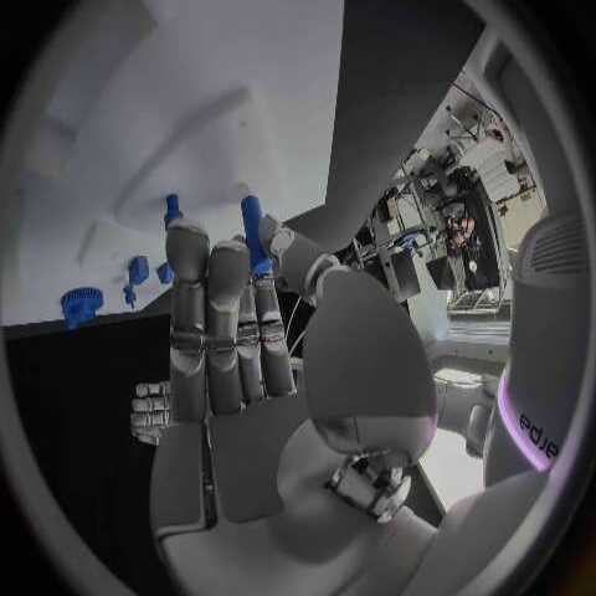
Prompt: Seen from the camera, which is farther off, the surface at column 163, row 359 or the surface at column 328, row 225? Reply in plain English.
Response: The more distant is the surface at column 163, row 359.

Prompt: How far is the surface at column 243, row 176 located from the surface at column 394, row 283 (mm)? Reply in plain English.
Response: Best guess: 1344 mm.

Prompt: Of the surface at column 178, row 210 and the surface at column 243, row 176, which is a longer way from the camera? Reply in plain English.
Response: It would be the surface at column 243, row 176.

Prompt: Is the surface at column 344, row 152 at less than 80 mm from the camera? (yes/no)
Response: No.

Prompt: Judging by depth only, is the surface at column 242, row 152 nearer to the viewer than the surface at column 394, row 283? (yes/no)
Response: Yes.

Prompt: Based on this photo, what's the distance between the surface at column 178, row 210 and the surface at column 328, row 225 (mm)? Reply in plain English.
Response: That's roughly 269 mm.

